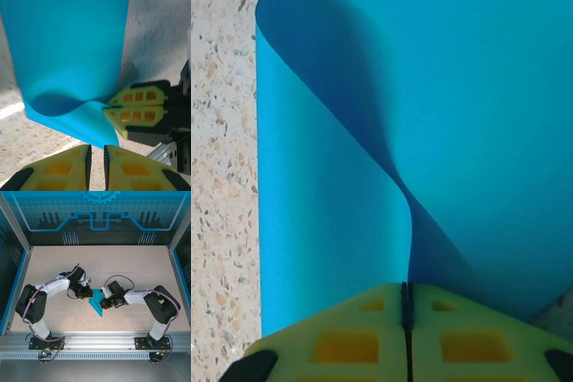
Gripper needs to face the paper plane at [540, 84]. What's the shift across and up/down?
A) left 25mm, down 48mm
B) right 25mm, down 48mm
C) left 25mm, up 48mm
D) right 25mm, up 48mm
D)

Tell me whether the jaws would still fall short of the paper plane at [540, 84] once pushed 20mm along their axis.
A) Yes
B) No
B)

